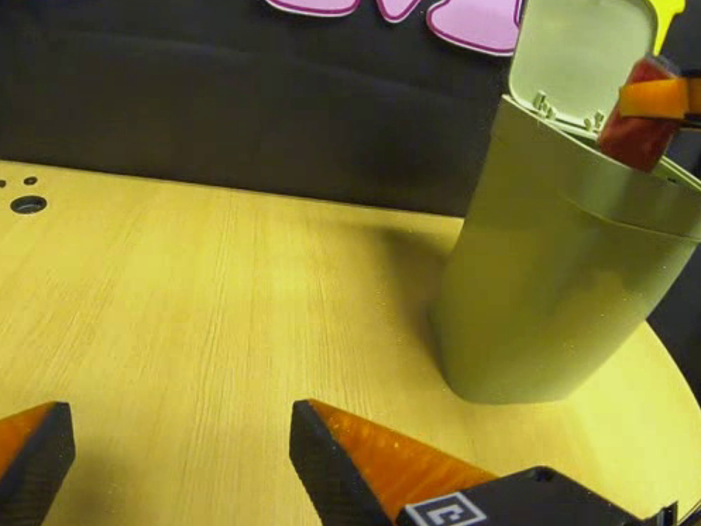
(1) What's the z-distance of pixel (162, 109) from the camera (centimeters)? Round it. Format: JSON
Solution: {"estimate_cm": 53}
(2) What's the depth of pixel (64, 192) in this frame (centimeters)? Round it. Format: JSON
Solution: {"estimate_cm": 56}
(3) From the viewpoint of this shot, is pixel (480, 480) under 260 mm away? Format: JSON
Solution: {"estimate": true}
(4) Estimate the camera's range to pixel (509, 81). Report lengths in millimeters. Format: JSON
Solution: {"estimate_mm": 418}
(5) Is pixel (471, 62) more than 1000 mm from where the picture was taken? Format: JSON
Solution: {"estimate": false}
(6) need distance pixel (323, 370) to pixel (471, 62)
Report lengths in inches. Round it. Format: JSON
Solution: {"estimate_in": 18}
